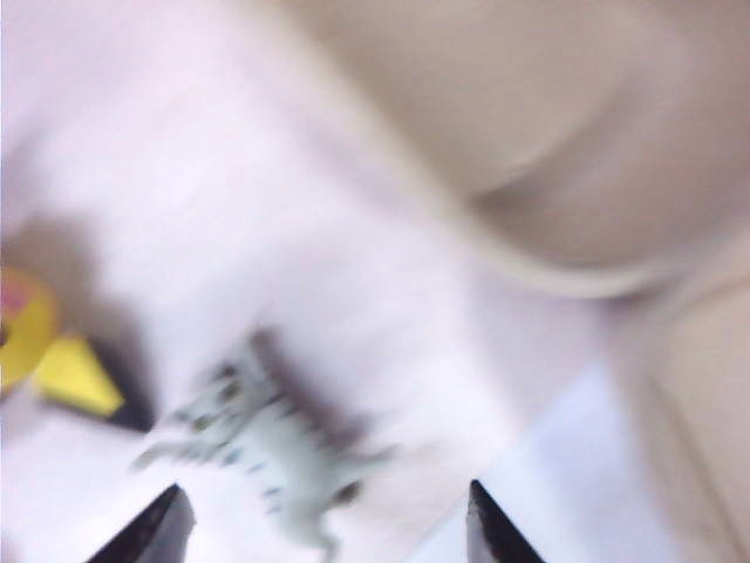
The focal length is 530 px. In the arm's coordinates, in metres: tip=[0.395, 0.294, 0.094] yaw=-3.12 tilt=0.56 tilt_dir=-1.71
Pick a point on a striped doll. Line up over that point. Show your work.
Striped doll: pixel (275, 450)
Where the gripper would land: (333, 408)
Offset right in the image ≈ -0.016 m
Offset up in the image ≈ -0.012 m
Image right, in the arm's axes = (cos(yaw), sin(yaw)) = (cos(-3.12), sin(-3.12)) = (-1.000, -0.022)
Image up, in the arm's axes = (-sin(yaw), cos(yaw)) = (0.022, -1.000)
Move = offset right × image right + offset up × image up = -0.016 × (-1.000, -0.022) + (-0.012) × (0.022, -1.000) = (0.016, 0.012) m
New position = tip + move = (0.395, 0.294) + (0.016, 0.012) = (0.411, 0.306) m
Distance to move = √(0.016² + 0.012²) = 0.02000 m
Already lined up (within 0.02 m)? 0.02000 ≥ 0.02, so no
